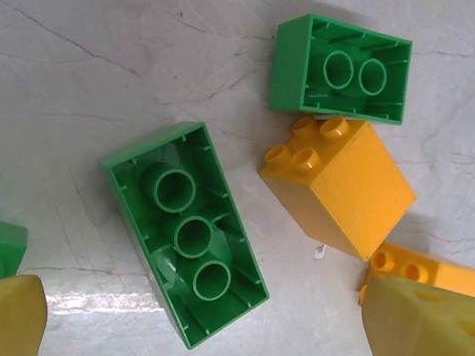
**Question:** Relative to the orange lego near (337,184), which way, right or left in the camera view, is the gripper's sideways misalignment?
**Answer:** left

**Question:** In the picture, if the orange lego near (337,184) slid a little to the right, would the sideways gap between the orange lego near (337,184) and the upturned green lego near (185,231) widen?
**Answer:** yes

